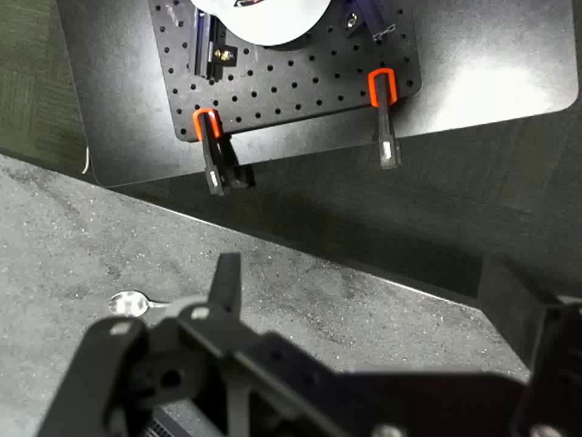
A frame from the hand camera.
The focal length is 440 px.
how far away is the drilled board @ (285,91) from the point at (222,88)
2.9 in
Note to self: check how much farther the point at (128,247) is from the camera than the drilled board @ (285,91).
4.8 in
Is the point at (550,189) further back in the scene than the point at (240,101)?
yes
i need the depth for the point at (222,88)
20.0 in
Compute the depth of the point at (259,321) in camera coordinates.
23.5 in
